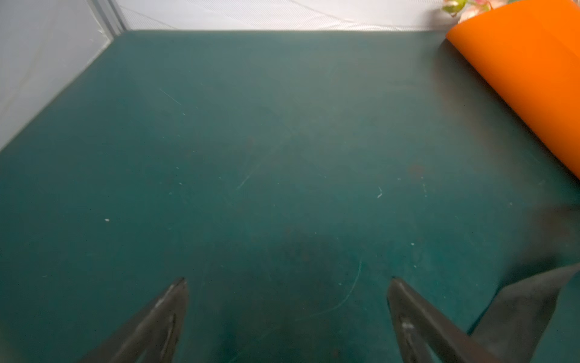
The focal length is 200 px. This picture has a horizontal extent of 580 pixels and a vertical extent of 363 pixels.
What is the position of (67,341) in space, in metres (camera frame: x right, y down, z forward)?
(-0.126, 0.089, 0.116)

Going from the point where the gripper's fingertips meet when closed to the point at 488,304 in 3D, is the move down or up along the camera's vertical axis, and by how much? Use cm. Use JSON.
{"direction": "down", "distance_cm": 2.3}

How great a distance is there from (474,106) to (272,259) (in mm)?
279

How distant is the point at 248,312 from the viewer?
0.407 ft

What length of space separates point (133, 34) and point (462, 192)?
507mm

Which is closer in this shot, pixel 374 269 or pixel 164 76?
pixel 374 269

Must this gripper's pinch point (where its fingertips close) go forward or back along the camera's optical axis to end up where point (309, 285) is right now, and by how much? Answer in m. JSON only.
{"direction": "forward", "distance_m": 0.038}

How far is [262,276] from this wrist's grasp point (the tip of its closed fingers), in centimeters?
4.5

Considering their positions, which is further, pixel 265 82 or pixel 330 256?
pixel 265 82

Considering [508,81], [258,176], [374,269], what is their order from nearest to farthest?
[374,269], [258,176], [508,81]

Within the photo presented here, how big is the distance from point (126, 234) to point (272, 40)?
31.8 cm

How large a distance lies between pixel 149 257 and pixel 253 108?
0.548 feet

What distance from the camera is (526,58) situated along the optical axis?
8.64 inches

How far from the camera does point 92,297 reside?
0.421 feet

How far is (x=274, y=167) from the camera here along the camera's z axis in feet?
0.608

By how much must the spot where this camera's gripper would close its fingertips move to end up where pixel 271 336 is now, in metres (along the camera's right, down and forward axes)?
(-0.008, 0.036, 0.023)

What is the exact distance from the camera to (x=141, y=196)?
169 mm

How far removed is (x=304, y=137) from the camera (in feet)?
0.680

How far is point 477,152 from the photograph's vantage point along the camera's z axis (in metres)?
0.196

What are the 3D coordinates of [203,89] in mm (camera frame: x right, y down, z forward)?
(-104, -102, 254)

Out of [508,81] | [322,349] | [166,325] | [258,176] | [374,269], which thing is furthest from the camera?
[508,81]

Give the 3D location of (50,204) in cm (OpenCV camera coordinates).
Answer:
(-19.3, 2.1, 16.5)

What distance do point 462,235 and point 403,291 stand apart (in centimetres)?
10.5

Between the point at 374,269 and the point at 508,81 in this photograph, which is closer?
the point at 374,269

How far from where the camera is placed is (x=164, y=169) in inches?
7.26

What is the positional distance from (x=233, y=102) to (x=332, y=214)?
16.6 cm

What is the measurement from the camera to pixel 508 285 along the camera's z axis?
0.432 feet
